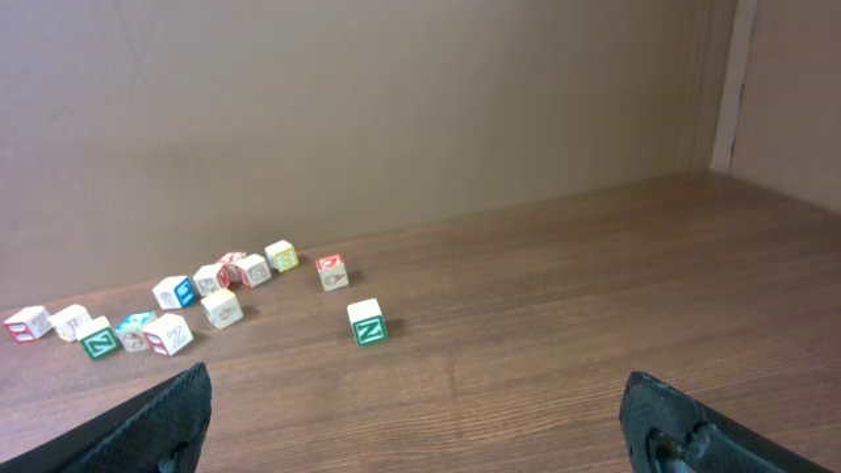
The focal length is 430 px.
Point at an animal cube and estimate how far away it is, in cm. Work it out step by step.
Pixel: (28, 326)
Edge pixels: (21, 311), (38, 338)
Size in the image = sqrt((38 - 21)^2 + (338 - 311)^2) = 32 px
Real size ≈ 3.8 cm
Distance = focal length * real size / size in the image = 430 * 3.8 / 32 = 51.1 cm
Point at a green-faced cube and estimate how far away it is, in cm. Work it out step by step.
Pixel: (363, 310)
Edge pixels: (361, 301), (373, 341)
Size in the image = sqrt((373 - 361)^2 + (341 - 301)^2) = 42 px
Real size ≈ 4.0 cm
Distance = focal length * real size / size in the image = 430 * 4.0 / 42 = 41.0 cm
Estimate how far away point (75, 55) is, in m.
0.495
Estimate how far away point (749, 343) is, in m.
0.332
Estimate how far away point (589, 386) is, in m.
0.320
